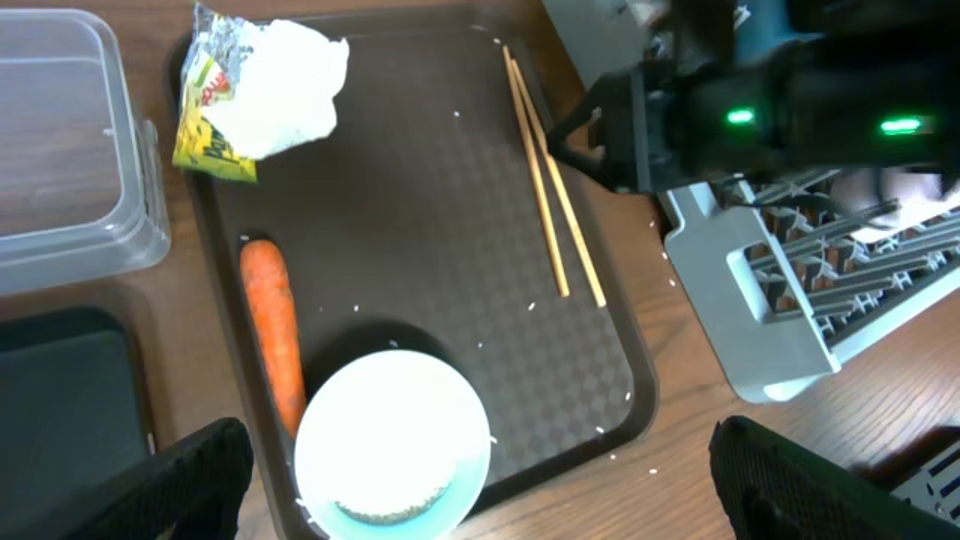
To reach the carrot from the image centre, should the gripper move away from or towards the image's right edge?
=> Away from.
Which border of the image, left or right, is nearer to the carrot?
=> Left.
